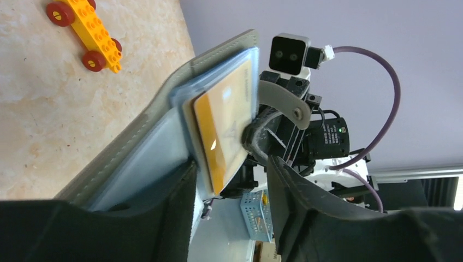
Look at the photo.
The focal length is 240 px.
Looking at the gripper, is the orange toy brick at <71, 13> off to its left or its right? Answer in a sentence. Relative to my fingers, the orange toy brick at <71, 13> is on my left.
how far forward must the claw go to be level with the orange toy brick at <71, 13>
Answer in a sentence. Along where the gripper points, the separation between its tips and the orange toy brick at <71, 13> is 215 millimeters.
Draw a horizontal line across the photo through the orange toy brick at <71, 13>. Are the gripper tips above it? No.
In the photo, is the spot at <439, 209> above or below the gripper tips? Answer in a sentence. In the photo, the spot at <439, 209> is below the gripper tips.
